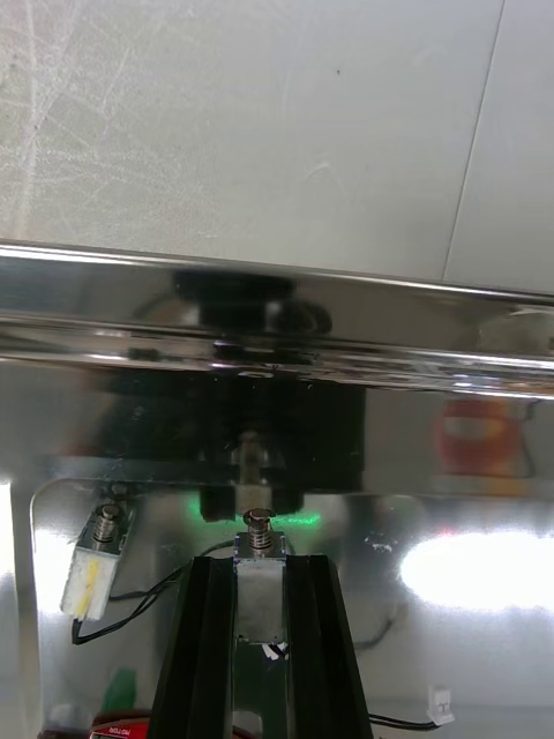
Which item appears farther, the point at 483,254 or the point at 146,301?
the point at 483,254

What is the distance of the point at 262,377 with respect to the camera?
0.110 m

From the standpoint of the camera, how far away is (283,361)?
0.109m

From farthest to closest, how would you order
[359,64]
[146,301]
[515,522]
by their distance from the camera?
[515,522]
[359,64]
[146,301]

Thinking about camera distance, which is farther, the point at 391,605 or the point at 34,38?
the point at 391,605

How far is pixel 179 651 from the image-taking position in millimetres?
77

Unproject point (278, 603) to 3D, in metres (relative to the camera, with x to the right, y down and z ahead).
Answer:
(0.003, 0.053, 0.097)

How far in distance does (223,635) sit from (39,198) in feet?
0.313

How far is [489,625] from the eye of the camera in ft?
0.451

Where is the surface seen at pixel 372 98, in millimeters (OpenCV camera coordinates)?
(23, -55, 96)

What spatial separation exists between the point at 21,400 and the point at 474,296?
0.331 feet

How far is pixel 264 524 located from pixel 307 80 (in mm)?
98

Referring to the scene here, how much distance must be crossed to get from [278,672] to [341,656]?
0.241 feet

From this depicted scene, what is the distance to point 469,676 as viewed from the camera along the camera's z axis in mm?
143

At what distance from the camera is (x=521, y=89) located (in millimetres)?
97

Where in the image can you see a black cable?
(125, 621)

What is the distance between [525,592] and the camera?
0.443ft

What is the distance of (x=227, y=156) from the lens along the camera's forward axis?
9.8 cm
